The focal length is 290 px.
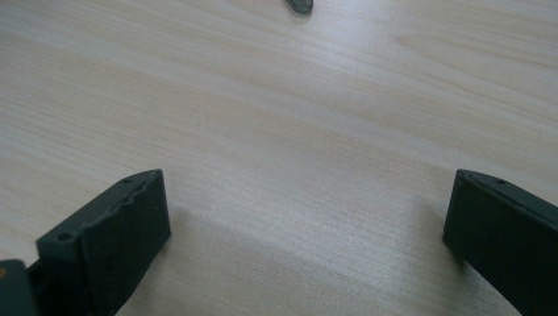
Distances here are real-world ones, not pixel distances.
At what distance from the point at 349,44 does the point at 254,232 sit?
102 millimetres

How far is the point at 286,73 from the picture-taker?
0.134 m

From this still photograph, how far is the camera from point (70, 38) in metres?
0.143

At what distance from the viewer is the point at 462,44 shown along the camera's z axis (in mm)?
143

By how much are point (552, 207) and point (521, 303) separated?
0.89 inches

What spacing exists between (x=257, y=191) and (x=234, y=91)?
0.049 meters

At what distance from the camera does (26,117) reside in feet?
0.404

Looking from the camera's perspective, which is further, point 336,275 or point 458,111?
point 458,111

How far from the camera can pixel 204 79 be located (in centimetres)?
13.2

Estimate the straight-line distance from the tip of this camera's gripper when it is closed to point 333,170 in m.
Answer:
0.013

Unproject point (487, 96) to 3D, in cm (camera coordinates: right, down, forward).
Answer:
(9.5, -2.8, 12.9)

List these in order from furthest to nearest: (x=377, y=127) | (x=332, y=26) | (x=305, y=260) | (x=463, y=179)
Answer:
(x=332, y=26), (x=377, y=127), (x=305, y=260), (x=463, y=179)

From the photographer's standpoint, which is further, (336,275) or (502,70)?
(502,70)

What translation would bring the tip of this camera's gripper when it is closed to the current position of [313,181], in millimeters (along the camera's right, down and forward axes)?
(5, 2, -1)

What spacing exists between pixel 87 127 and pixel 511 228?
0.149 metres

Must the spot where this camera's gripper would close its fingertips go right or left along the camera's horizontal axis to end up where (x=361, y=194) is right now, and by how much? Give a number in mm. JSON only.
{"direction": "right", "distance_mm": 23}

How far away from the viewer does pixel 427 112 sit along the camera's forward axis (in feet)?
0.411

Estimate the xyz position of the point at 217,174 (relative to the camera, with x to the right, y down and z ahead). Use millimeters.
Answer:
(-24, 7, 112)

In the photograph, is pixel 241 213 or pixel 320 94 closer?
pixel 241 213

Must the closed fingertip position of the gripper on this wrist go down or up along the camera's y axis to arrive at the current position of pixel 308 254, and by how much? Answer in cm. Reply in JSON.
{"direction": "down", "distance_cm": 2.7}

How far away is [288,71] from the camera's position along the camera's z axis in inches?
5.29

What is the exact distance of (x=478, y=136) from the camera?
0.395 feet

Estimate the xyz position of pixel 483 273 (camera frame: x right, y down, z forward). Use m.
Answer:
(0.053, 0.030, 0.073)

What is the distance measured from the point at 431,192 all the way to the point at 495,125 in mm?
47

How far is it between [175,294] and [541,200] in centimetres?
10.4

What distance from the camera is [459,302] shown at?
93 millimetres

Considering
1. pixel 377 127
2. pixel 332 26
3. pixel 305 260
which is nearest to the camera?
pixel 305 260
